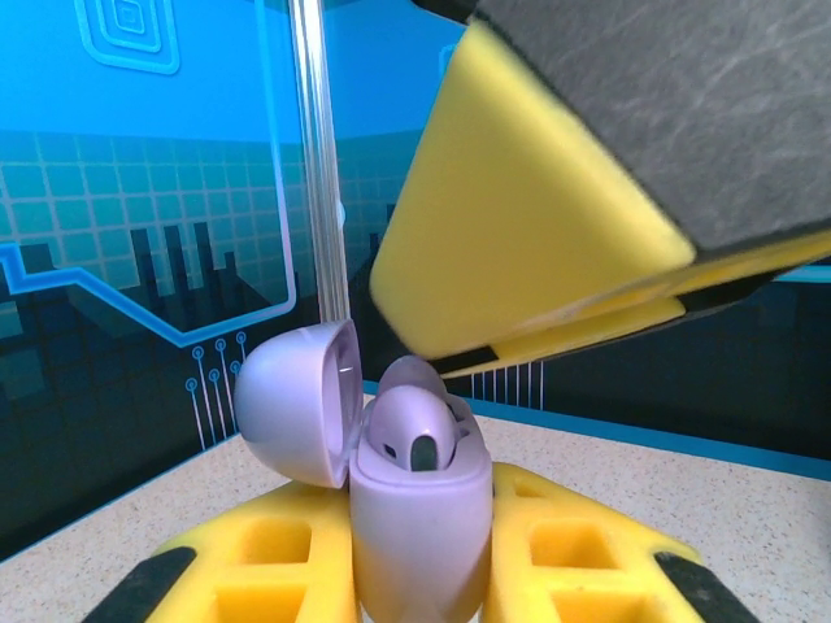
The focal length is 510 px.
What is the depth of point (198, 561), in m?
0.06
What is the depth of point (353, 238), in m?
0.85
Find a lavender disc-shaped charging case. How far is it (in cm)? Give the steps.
Location: (410, 451)
Endpoints: (291, 331), (482, 599)
Size in the image = sqrt((482 - 291)^2 + (599 - 331)^2) = 329 px
Real size: about 4.4 cm
Distance from the camera = focal length * real size / size in the image = 510 * 4.4 / 329 = 6.8 cm
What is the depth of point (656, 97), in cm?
4.9
